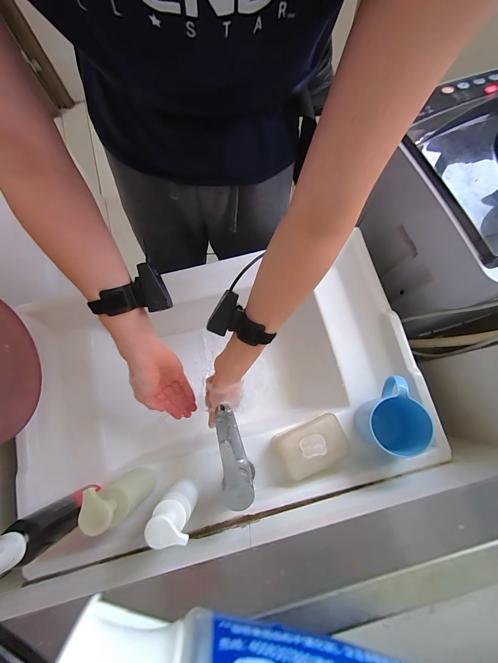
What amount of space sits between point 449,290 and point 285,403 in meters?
0.37

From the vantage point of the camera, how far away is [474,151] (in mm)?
466

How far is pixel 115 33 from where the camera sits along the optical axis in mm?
225

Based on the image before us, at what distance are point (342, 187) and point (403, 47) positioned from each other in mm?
99

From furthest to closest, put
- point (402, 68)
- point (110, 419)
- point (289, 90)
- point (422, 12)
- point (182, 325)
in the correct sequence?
point (182, 325) > point (110, 419) > point (289, 90) > point (402, 68) > point (422, 12)

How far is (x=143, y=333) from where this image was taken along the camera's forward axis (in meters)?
0.42

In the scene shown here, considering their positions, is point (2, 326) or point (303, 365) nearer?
point (2, 326)

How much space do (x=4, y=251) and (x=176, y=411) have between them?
60.1cm

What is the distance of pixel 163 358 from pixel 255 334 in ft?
0.51

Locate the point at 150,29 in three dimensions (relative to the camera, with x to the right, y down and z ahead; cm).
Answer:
(-7.5, -23.1, 21.7)

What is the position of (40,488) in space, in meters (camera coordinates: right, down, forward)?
(-0.344, 0.260, 0.454)

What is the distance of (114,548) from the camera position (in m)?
0.43

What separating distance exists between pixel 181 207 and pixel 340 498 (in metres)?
0.58

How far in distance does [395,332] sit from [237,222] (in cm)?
37.3

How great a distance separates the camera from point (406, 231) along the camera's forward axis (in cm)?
53.3

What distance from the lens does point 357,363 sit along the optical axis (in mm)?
545

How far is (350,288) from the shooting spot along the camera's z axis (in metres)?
0.57

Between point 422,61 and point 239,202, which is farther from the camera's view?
point 239,202

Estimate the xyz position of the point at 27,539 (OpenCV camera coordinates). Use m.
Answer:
(-0.253, 0.238, 0.313)

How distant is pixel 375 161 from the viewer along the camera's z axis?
266 millimetres

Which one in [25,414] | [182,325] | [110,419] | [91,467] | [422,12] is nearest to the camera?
[422,12]

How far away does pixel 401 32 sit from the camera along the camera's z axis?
19.4 centimetres

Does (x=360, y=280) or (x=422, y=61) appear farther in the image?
(x=360, y=280)
